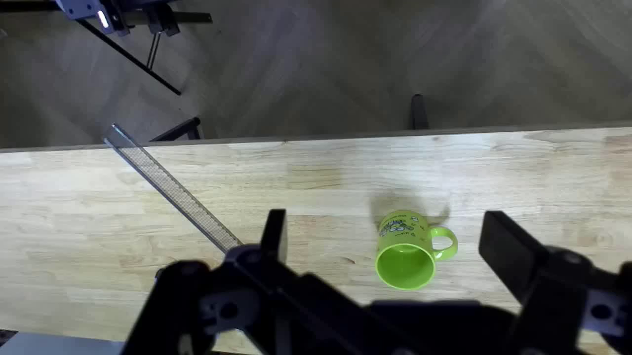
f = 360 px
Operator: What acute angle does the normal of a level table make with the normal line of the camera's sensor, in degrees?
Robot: 28 deg
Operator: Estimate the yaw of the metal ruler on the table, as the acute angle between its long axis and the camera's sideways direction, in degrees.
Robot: 45 deg
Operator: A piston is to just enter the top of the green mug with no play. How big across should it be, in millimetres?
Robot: 81 millimetres
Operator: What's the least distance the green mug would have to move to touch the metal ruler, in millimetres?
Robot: 269 millimetres
